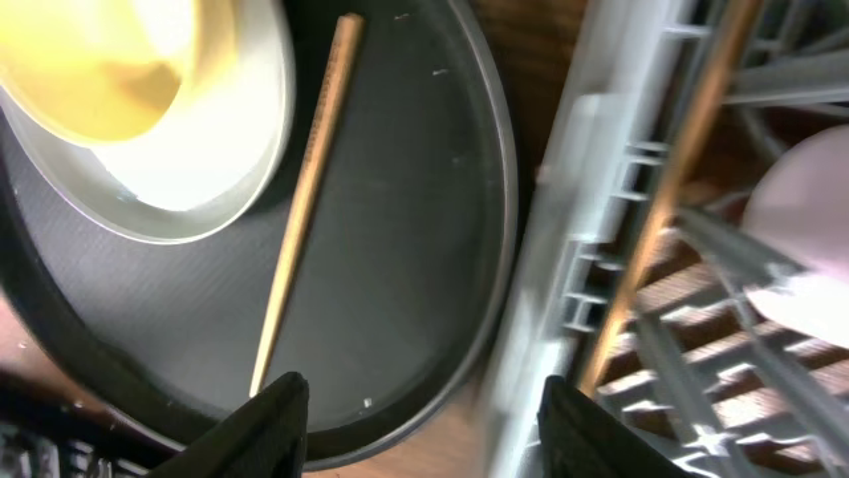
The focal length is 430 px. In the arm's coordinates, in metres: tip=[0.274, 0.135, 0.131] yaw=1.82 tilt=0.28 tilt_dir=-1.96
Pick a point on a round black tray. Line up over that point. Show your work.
Round black tray: pixel (139, 312)
Going straight down, the gripper lands at: (482, 238)
Offset right in the picture ≈ -0.240 m
Offset up in the picture ≈ -0.073 m
Picture right, in the arm's axes = (cos(yaw), sin(yaw)) = (cos(1.82), sin(1.82)) = (-0.247, 0.969)
Picture up, in the arm's axes = (-sin(yaw), cos(yaw)) = (-0.969, -0.247)
Move = offset right × picture right + offset up × picture up = -0.240 × (-0.247, 0.969) + (-0.073) × (-0.969, -0.247) = (0.130, -0.215) m
Goal = tip + move = (0.274, 0.135) + (0.130, -0.215) = (0.404, -0.080) m
Length of the move = √(0.130² + (-0.215)²) = 0.251 m
Lined up to begin with (within 0.02 m)? 0.251 ≥ 0.02, so no
